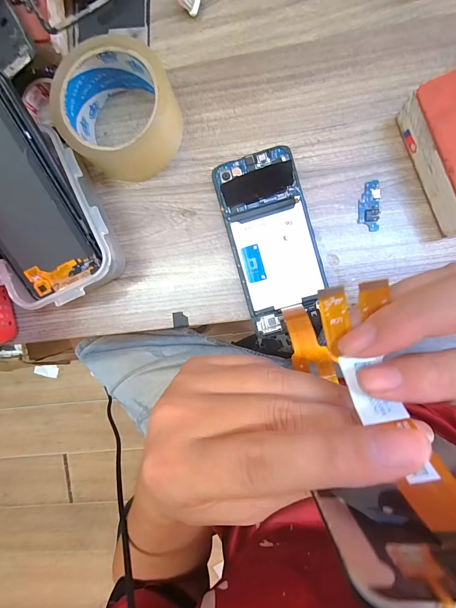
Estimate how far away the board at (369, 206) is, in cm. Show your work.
Endpoints: (371, 180), (369, 231)
Physical size ≈ 4.6 cm
Size in pixels = √((371 − 369)² + (231 − 180)²) = 51 px
Focal length ≈ 300 px
Distance from the camera = focal length × physical size / size in pixels = 300 × 4.6 / 51 = 27.1 cm
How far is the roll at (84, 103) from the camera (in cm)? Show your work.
Endpoints: (116, 33), (117, 180)
Physical size ≈ 12.9 cm
Size in pixels = √((117 − 116)² + (180 − 33)²) = 147 px
Distance from the camera = focal length × physical size / size in pixels = 300 × 12.9 / 147 = 26.3 cm
